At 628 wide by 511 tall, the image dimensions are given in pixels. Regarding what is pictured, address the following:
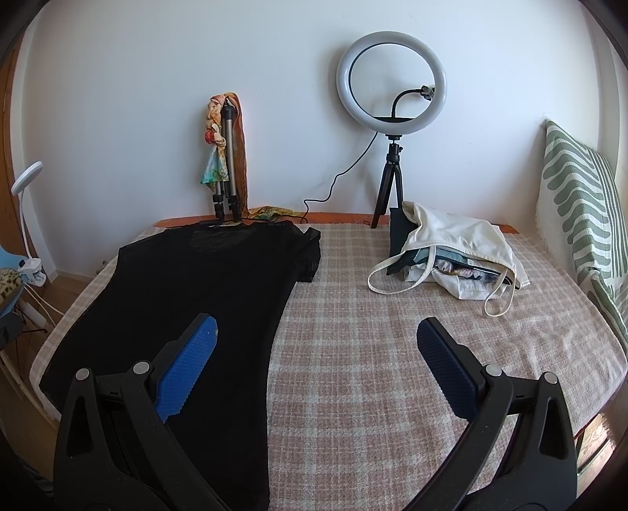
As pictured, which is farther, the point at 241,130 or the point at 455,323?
the point at 241,130

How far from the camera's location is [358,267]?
42.8 centimetres

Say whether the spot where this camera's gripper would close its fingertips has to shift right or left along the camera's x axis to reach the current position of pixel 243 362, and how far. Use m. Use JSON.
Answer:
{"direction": "left", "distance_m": 0.085}

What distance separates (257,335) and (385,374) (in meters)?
0.164

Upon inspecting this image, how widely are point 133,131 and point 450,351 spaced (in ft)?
2.817

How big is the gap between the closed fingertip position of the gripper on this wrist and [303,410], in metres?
0.153

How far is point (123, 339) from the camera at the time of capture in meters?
0.258

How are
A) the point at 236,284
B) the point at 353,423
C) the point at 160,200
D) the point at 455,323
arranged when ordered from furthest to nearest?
the point at 160,200 → the point at 236,284 → the point at 455,323 → the point at 353,423

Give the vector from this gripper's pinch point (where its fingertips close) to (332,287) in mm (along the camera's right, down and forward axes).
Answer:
(26, 27, 253)

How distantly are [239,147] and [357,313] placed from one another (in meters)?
0.457

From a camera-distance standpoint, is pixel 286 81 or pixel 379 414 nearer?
pixel 379 414

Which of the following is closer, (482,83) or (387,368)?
(387,368)

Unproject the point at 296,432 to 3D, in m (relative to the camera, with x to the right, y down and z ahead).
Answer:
(-0.018, 0.181, 0.186)

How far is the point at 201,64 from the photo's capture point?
443 millimetres

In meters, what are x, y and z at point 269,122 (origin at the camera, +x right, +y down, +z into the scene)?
(-0.114, -0.309, 0.535)

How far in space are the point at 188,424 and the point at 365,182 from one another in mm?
617

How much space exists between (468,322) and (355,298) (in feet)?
0.601

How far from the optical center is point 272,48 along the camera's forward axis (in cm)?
43.2

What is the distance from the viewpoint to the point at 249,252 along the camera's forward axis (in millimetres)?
463

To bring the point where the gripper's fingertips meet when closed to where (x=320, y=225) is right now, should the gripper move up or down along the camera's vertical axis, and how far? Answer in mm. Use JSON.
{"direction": "up", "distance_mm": 91}

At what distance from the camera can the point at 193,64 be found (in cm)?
44.0

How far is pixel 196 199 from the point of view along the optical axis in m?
0.648

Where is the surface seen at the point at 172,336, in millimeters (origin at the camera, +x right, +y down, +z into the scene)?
(-197, 122, 276)

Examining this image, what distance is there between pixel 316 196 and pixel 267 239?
0.678 feet

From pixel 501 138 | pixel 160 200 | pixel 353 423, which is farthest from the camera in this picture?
pixel 160 200

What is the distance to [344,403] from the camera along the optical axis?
21.5cm

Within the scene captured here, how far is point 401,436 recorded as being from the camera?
6.83 inches
